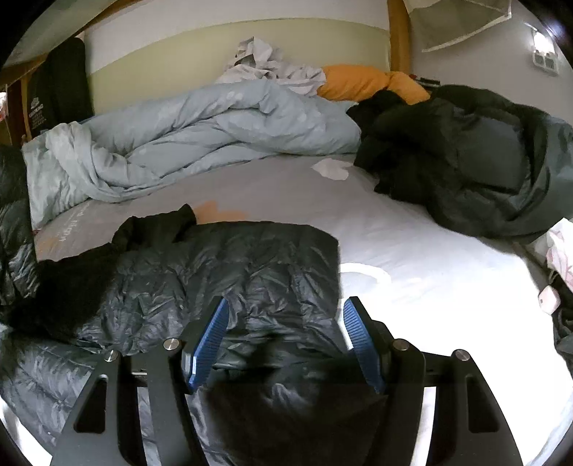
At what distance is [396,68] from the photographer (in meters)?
0.761

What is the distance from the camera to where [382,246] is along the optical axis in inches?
11.83

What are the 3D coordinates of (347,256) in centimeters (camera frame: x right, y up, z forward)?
(8.1, -3.1, 29.0)

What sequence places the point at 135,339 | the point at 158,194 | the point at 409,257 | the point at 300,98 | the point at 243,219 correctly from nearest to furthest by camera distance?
the point at 135,339
the point at 409,257
the point at 243,219
the point at 158,194
the point at 300,98

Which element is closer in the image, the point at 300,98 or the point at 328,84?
the point at 300,98

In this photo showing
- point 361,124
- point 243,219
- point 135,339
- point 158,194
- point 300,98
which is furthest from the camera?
point 361,124

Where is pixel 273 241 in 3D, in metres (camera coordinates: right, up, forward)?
(-0.015, -0.009, 0.250)

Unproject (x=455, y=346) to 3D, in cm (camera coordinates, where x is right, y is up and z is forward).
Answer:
(17.7, -11.7, 16.1)

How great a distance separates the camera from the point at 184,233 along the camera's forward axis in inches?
12.56

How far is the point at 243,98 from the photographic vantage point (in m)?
0.510

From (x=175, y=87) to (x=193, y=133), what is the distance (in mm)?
444

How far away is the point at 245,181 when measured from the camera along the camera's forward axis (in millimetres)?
515

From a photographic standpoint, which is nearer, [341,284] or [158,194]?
[341,284]

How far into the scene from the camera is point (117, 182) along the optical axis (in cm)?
46.7

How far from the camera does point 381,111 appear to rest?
1.954 ft

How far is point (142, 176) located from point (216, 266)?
44.6 cm

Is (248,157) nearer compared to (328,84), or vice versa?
(248,157)

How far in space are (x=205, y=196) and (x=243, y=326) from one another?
365 mm

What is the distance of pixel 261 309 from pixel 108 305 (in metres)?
0.224

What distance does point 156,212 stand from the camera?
0.434m

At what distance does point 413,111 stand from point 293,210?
0.267 metres

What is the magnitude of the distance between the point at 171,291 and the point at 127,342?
0.087m

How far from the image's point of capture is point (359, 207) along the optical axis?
392mm
